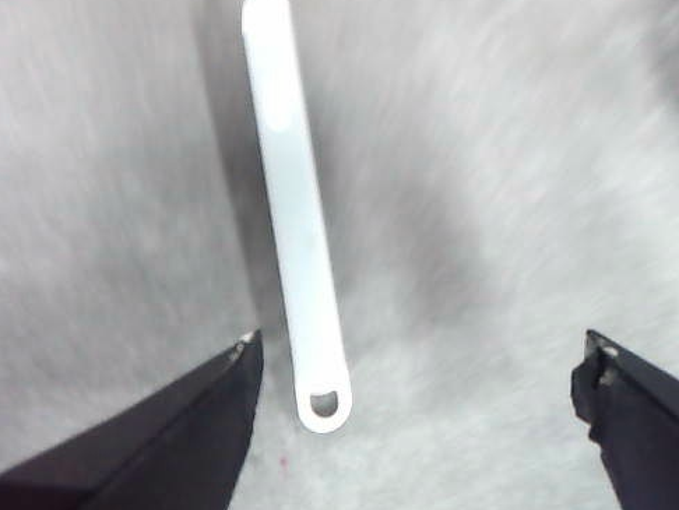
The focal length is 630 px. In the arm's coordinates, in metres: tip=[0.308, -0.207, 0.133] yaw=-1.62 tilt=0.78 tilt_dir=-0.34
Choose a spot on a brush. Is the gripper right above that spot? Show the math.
Brush: at (289, 227)
Where the gripper would land: (340, 410)
Offset right in the picture ≈ -0.025 m
Offset up in the picture ≈ 0.065 m
Picture right, in the arm's axes = (cos(yaw), sin(yaw)) = (cos(-1.62), sin(-1.62)) = (-0.049, -0.999)
Picture up, in the arm's axes = (-sin(yaw), cos(yaw)) = (0.999, -0.049)
Move = offset right × picture right + offset up × picture up = -0.025 × (-0.049, -0.999) + 0.065 × (0.999, -0.049) = (0.066, 0.022) m
Target = tip + move = (0.308, -0.207) + (0.066, 0.022) = (0.374, -0.185) m
Length of the move = √(0.066² + 0.022²) = 0.070 m
Lined up (within 0.02 m)? 0.070 ≥ 0.02, so no
